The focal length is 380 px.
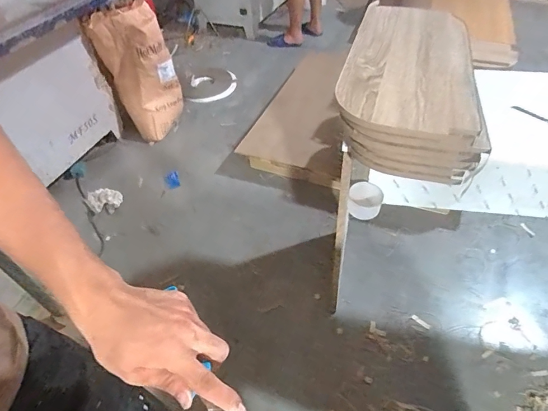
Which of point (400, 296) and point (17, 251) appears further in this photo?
point (400, 296)

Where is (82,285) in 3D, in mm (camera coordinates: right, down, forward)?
(-189, 79, 380)

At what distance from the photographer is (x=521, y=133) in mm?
1004

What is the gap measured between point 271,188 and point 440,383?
1135 millimetres

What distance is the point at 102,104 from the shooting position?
217.7cm

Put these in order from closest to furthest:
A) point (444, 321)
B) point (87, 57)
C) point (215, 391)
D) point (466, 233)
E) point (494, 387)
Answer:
1. point (215, 391)
2. point (494, 387)
3. point (444, 321)
4. point (466, 233)
5. point (87, 57)

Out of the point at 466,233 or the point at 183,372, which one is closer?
the point at 183,372

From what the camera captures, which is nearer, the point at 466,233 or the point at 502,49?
the point at 466,233

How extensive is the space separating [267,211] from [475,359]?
3.488 ft

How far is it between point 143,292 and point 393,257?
1466 millimetres

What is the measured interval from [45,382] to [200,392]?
0.236m

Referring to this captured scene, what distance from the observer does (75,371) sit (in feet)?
1.632

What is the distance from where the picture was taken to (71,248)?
393mm

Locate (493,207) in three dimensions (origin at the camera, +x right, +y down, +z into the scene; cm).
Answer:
(69.4, 0.6, 119.0)

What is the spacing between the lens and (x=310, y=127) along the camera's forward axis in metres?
2.073

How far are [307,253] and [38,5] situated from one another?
1.621 m

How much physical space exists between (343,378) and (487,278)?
2.542ft

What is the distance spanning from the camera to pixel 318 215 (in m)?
1.817

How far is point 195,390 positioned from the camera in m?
0.364

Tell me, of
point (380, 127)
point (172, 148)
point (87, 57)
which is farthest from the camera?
point (172, 148)

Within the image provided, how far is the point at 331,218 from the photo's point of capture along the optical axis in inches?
70.31

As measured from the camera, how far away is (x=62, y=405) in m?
0.477

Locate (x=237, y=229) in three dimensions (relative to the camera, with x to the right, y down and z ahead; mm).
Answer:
(-182, 119, 1881)
